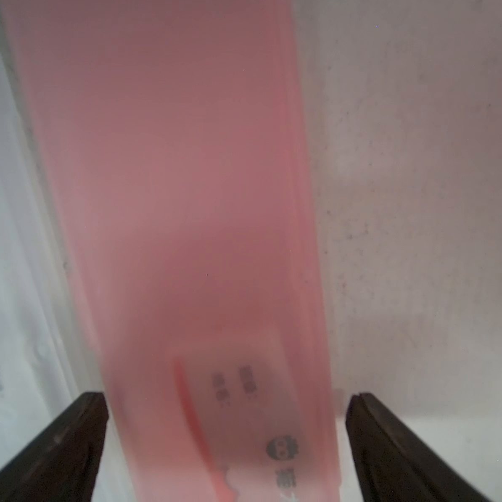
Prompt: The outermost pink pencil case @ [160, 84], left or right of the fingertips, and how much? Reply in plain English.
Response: The left/right gap between the gripper fingers and the outermost pink pencil case @ [160, 84] measures 2.6 cm left.

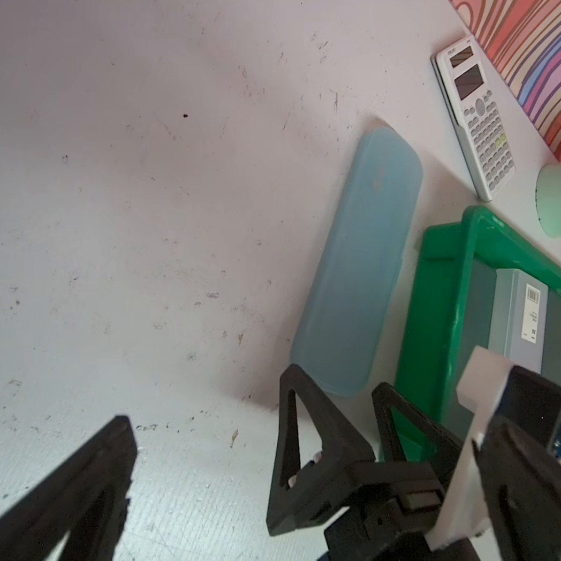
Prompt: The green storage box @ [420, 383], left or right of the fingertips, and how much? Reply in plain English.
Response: The left/right gap between the gripper fingers and the green storage box @ [420, 383] measures 10.0 cm right.

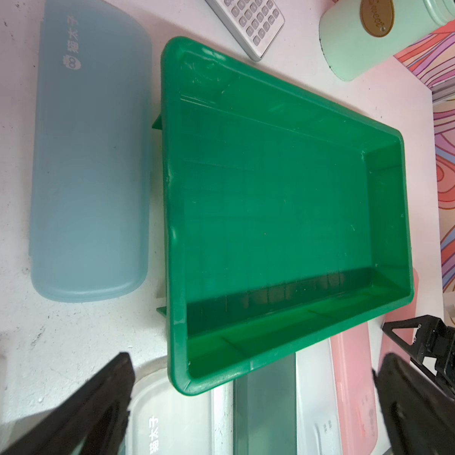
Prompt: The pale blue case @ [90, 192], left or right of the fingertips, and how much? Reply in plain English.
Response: The left/right gap between the gripper fingers and the pale blue case @ [90, 192] measures 12.0 cm left.

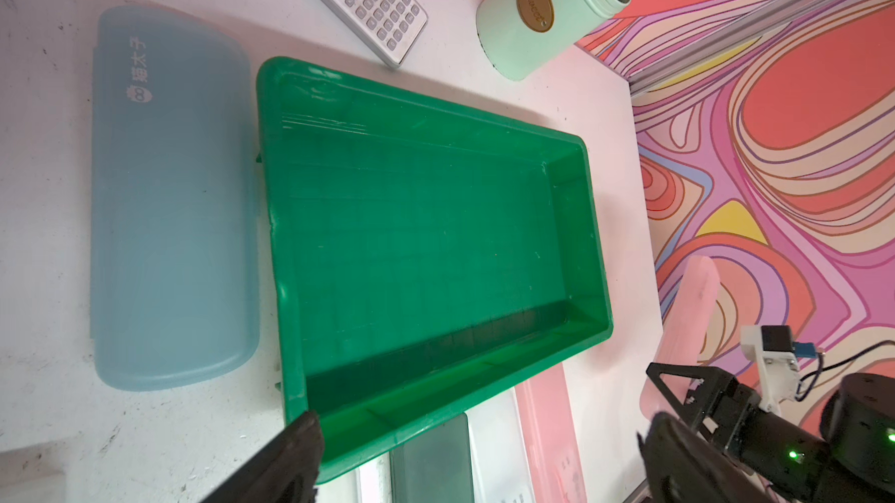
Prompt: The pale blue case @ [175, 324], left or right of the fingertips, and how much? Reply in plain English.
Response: The left/right gap between the gripper fingers and the pale blue case @ [175, 324] measures 17.8 cm left.

